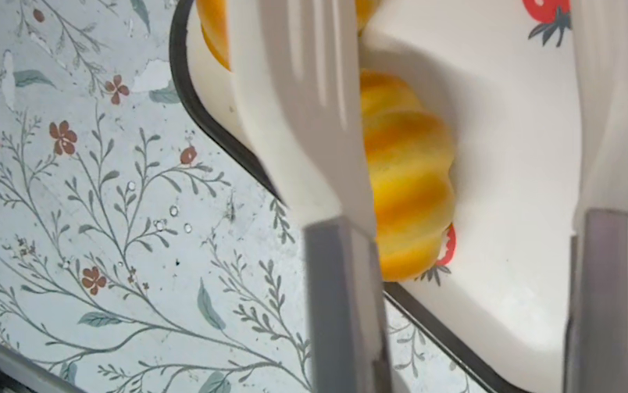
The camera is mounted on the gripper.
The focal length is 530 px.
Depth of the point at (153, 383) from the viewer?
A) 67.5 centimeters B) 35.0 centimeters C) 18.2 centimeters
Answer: B) 35.0 centimeters
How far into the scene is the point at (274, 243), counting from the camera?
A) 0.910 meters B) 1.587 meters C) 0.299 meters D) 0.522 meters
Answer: C) 0.299 meters
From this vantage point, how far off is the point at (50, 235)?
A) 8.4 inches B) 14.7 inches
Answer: B) 14.7 inches
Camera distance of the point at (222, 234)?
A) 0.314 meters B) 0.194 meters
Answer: A) 0.314 meters
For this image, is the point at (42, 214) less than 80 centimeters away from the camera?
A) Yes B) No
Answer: A) Yes
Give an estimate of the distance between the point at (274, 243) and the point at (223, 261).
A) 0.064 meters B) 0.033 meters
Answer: B) 0.033 meters
